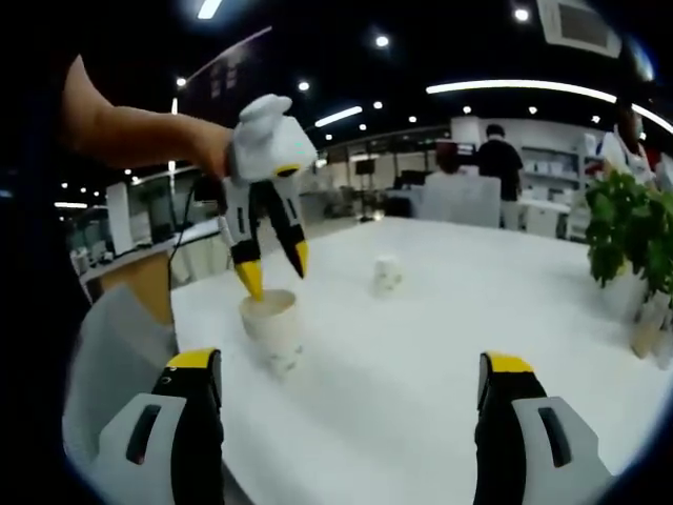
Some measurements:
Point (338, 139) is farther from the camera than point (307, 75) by 264.5 centimeters.
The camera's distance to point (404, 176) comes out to 490.2 centimeters.
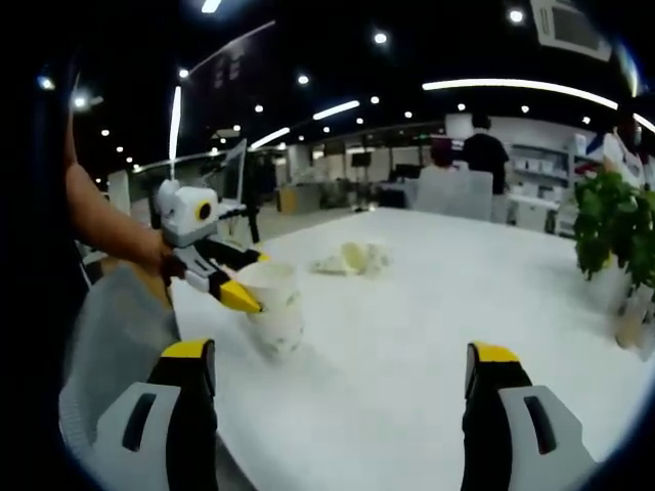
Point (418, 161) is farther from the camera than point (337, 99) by 110.5 centimeters.
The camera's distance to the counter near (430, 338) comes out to 27.8 centimeters.
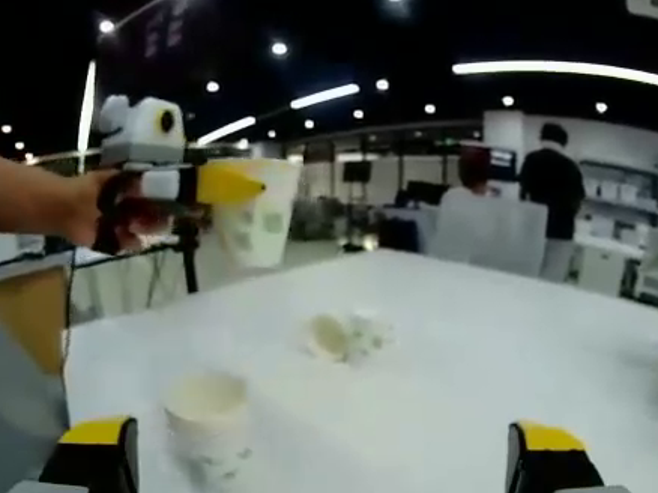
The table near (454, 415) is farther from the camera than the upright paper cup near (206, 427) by 13.2 centimeters.
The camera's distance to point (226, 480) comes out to 20.9 centimeters.
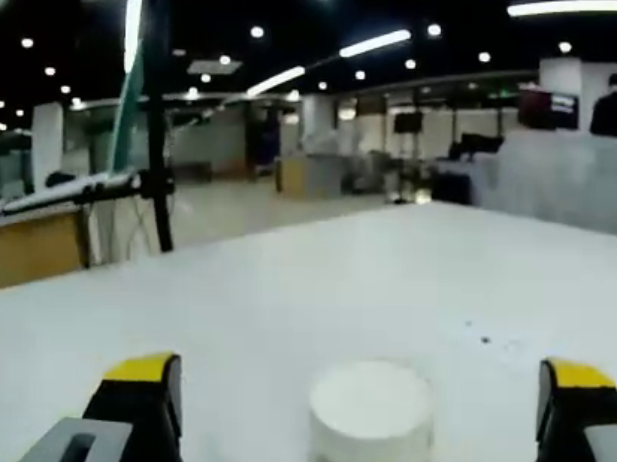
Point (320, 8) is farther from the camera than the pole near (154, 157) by 263.9 centimeters.
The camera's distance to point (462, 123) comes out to 467.9 centimeters.
